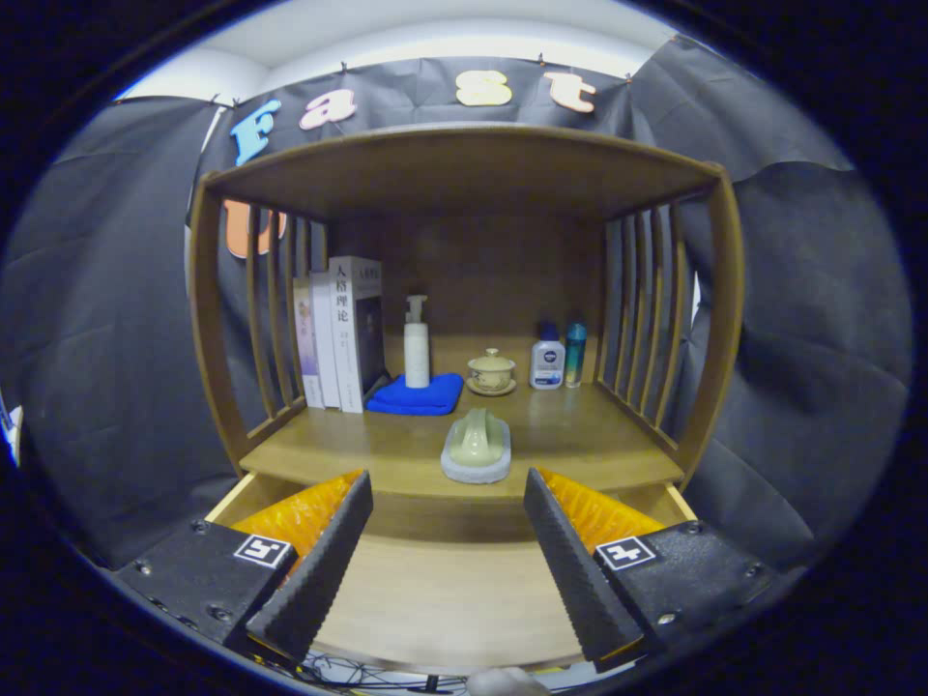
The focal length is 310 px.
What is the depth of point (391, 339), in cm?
60.5
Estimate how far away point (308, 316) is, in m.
0.436
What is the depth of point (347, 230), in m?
0.544
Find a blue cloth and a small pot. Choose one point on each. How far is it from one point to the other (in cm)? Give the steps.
Blue cloth: pixel (397, 399), depth ≈ 49.1 cm
Small pot: pixel (488, 368), depth ≈ 52.8 cm
Offset across the image ≈ 15.9 cm
Depth offset = 52.8 - 49.1 = 3.7 cm
Total distance = √(offset across the image² + depth offset²) = √(15.9² + 3.7²) = 16.3 cm
